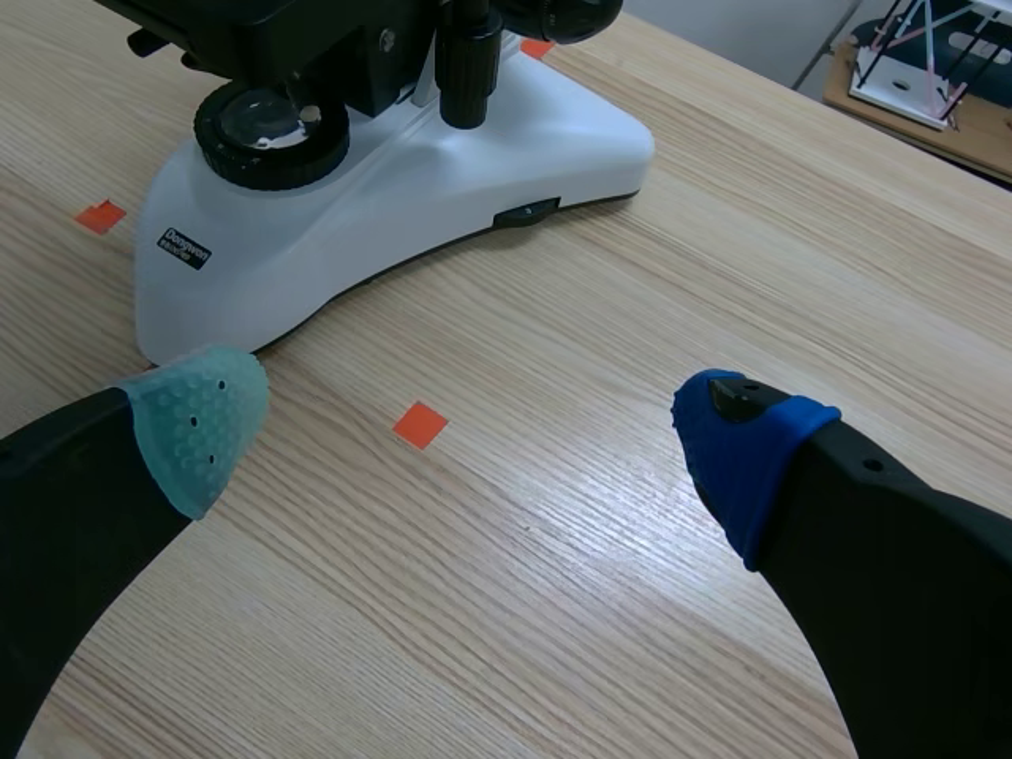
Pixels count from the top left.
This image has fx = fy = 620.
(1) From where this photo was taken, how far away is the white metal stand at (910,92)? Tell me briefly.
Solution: Close to 103.1 cm.
